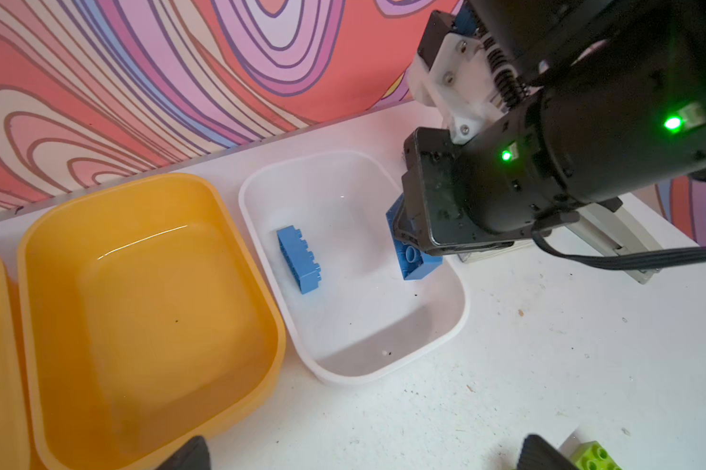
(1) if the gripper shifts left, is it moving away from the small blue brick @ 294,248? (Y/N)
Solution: N
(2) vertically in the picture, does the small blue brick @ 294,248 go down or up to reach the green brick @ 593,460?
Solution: down
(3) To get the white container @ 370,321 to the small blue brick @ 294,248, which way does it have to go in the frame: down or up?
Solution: up
